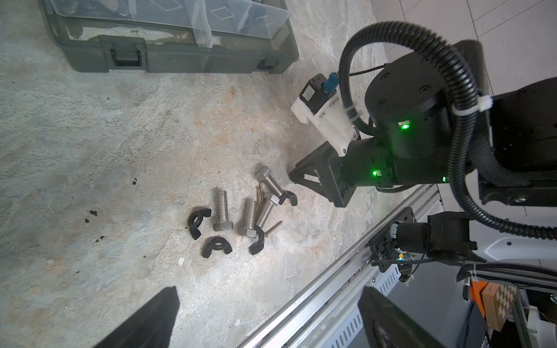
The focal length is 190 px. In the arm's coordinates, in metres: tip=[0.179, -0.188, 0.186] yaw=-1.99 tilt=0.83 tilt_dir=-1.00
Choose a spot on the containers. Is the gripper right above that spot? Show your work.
Containers: at (221, 13)
Spot straight below the gripper: (193, 255)
Gap right in the picture ≈ 0.007 m
Gap up in the picture ≈ 0.308 m
Picture right, in the arm's axes = (cos(yaw), sin(yaw)) = (cos(-1.99), sin(-1.99)) = (-0.407, -0.913)
Picture up, in the arm's axes = (-sin(yaw), cos(yaw)) = (0.913, -0.407)
Move = gap right × picture right + gap up × picture up = 0.007 × (-0.407, -0.913) + 0.308 × (0.913, -0.407) = (0.278, -0.132) m
New position = tip + move = (0.179, -0.188) + (0.278, -0.132) = (0.457, -0.320) m
Length of the move = √(0.278² + (-0.132)²) = 0.308 m
Lined up (within 0.02 m)? 0.308 ≥ 0.02, so no
